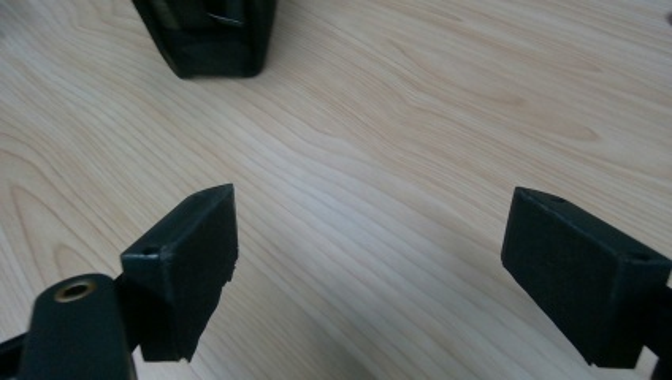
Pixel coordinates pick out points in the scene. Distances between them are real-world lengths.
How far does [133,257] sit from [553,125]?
212 mm

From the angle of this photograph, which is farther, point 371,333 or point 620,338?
point 371,333

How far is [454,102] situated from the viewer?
0.673 ft

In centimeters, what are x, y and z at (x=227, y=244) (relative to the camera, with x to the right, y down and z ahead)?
(-2.8, 1.4, 8.9)

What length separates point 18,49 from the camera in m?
0.242

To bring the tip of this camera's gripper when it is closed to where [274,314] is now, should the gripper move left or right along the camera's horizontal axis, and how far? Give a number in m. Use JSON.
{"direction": "left", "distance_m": 0.033}

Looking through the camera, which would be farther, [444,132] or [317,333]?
[444,132]

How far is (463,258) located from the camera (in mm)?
147

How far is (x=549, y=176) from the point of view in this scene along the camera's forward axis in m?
0.172

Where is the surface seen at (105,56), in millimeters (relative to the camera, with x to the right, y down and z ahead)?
(-159, -93, 237)

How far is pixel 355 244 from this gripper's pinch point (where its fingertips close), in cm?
4.3

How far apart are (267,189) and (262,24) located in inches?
3.99

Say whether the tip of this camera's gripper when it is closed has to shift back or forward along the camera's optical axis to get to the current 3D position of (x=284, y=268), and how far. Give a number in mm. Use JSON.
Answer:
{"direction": "forward", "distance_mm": 33}

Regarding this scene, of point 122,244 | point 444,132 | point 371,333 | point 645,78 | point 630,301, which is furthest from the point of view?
point 645,78

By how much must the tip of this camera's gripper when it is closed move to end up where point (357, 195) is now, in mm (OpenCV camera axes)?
(2, -4, 55)

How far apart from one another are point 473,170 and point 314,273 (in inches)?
3.78

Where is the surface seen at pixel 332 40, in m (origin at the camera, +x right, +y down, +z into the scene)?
(-0.002, -0.107, 0.245)

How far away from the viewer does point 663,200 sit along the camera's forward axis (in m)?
0.163

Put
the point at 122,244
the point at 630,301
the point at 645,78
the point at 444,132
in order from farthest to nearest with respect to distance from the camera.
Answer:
the point at 645,78 → the point at 444,132 → the point at 122,244 → the point at 630,301

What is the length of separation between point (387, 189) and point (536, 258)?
0.091m

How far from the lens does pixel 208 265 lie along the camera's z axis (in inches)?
3.06

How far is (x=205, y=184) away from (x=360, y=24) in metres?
0.170

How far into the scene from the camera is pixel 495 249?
0.150 metres

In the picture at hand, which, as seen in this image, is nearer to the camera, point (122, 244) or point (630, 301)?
point (630, 301)

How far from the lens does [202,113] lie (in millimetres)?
202

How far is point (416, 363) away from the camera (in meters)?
0.124

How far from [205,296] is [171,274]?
0.016 meters
